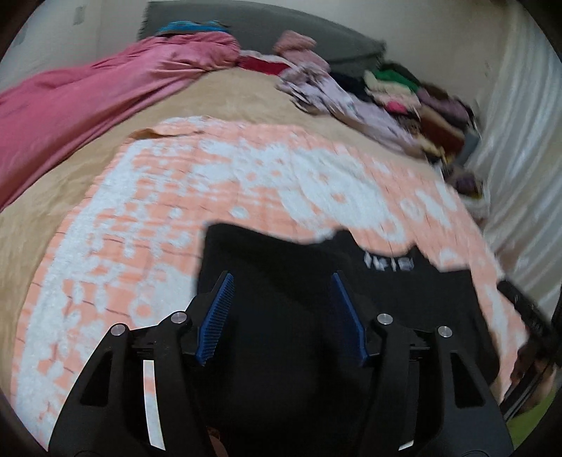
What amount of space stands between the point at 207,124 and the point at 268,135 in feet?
0.456

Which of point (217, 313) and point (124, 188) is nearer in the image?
point (217, 313)

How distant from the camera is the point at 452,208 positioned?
1.656 ft

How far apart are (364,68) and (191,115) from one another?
173.5 cm

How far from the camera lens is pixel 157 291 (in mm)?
169

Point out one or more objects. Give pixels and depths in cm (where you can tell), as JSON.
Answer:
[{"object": "black garment", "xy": [281, 316]}, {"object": "pink blanket", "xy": [87, 98]}, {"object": "peach-and-white quilt", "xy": [175, 196], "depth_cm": 25.9}]

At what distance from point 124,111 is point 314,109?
600 mm

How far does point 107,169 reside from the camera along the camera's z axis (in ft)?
0.851

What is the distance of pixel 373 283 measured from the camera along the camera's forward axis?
227 millimetres

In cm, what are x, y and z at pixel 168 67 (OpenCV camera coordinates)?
(-37.6, -52.6, 51.0)

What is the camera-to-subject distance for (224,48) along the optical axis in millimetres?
958

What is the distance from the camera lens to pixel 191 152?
13.22 inches

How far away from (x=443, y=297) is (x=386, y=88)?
163.4cm

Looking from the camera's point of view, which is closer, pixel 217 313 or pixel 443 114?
pixel 217 313

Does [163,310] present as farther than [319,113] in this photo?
No

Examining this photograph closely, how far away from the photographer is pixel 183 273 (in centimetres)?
18.9

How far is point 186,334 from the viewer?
0.208ft

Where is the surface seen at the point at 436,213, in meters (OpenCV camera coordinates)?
(0.387, -0.026, 0.436)
